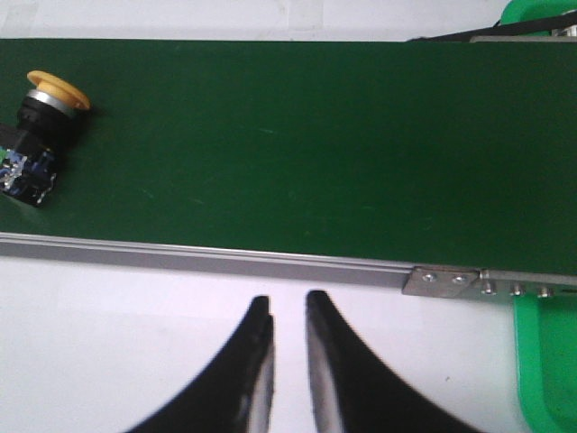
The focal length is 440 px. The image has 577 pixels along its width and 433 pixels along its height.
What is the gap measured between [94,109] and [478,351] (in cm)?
30.0

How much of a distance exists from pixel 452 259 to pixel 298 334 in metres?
0.121

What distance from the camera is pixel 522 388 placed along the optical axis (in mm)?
266

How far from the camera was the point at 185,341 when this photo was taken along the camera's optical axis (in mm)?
312

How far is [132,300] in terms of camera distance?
0.326 m

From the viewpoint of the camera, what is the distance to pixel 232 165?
0.276 metres

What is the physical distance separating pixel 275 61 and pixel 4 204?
19.6 centimetres

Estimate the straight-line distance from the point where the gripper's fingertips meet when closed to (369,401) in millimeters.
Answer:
51

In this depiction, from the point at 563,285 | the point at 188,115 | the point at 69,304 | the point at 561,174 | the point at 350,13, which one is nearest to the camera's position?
the point at 563,285

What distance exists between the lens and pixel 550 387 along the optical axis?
27.3 centimetres

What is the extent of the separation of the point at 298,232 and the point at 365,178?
0.171 ft

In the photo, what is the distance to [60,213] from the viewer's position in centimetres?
27.4

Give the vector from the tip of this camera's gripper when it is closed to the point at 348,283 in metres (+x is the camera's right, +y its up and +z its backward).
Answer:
(0.039, -0.022, -0.195)

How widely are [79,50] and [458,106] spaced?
0.866 feet

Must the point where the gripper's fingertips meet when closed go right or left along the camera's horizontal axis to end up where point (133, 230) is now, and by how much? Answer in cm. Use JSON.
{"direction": "left", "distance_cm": 9.6}

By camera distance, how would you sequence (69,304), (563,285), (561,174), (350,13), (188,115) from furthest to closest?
(350,13) > (69,304) > (188,115) > (561,174) > (563,285)

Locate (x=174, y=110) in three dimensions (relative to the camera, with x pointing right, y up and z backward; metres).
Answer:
(-0.078, 0.064, -0.294)

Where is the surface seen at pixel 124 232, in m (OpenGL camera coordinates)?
(-0.100, -0.015, -0.266)

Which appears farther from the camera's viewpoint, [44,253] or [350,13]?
[350,13]

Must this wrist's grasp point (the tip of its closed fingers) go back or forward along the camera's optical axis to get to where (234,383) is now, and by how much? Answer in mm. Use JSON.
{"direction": "back", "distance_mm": 43}

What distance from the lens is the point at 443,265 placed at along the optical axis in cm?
24.2

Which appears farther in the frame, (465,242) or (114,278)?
(114,278)

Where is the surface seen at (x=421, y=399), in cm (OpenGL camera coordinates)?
(2.0, -3.0, -6.9)

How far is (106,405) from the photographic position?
30.0 cm

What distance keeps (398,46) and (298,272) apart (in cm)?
16.8

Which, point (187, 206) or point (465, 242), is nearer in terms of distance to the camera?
point (465, 242)

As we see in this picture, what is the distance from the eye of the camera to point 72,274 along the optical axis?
338 mm
